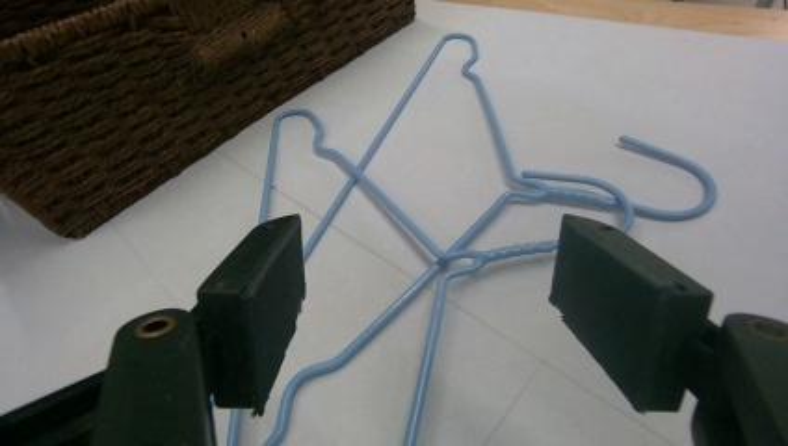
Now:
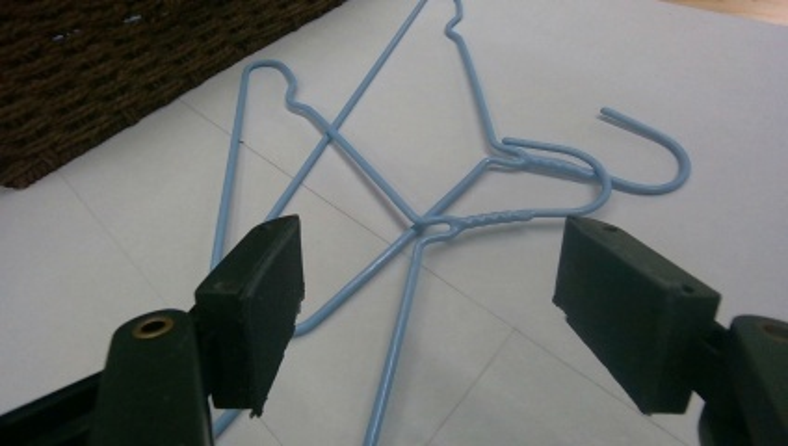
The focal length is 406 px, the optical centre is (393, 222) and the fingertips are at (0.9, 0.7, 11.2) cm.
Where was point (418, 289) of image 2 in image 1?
[444, 322]
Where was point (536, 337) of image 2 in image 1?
[565, 369]
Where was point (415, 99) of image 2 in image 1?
[435, 138]
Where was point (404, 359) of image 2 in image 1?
[432, 392]
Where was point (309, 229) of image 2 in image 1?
[338, 266]
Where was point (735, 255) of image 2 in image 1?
[771, 279]
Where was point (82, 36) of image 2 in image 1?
[134, 100]
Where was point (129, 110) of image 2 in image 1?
[172, 163]
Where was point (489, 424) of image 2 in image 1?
out of view
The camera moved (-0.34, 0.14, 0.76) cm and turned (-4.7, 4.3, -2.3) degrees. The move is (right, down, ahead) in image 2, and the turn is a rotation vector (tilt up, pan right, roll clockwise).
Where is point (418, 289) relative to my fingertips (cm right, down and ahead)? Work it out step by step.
Same point in image 1: (444, 322)
Lens distortion: small
Corrected for the turn = (444, 322) rotated by (4.7, -4.3, 2.3) degrees = (409, 288)
Disparity in x = 409 - 418 = -9 px, too small to triangulate
Depth: about 18.2 cm
Right of the camera = (x - centre x) * depth / focal length = (418 - 393) * 18.2 / 406 = 1.1 cm
Down from the camera = (y - centre y) * depth / focal length = (289 - 222) * 18.2 / 406 = 3.0 cm
Offset = (right, down, depth) - fingertips = (1.1, 3.0, 18.2) - (0.9, 0.7, 11.2) = (0.2, 2.3, 7.0) cm
If I closed now, would that point be between the fingertips? no
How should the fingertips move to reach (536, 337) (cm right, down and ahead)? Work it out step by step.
Same point in image 1: (565, 369)
Lens distortion: small
Corrected for the turn = (565, 369) rotated by (4.7, -4.3, 2.3) degrees = (521, 335)
Disparity in x = 521 - 536 = -15 px
Pixels from centre = 521 - 393 = 128 px
Depth = (focal length * move right - pixels from centre * move ahead) / disparity = (406 * (-0.34) - 128 * 0.76) / (-15) = (-138.04 - 97.28) / (-15) = -235.32 / (-15) = 15.7 cm
Right of the camera = (x - centre x) * depth / focal length = (536 - 393) * 15.7 / 406 = 5.5 cm
Down from the camera = (y - centre y) * depth / focal length = (337 - 222) * 15.7 / 406 = 4.4 cm
Offset = (right, down, depth) - fingertips = (5.5, 4.4, 15.7) - (0.9, 0.7, 11.2) = (4.6, 3.7, 4.5) cm
If I closed now, would that point be between the fingertips? no
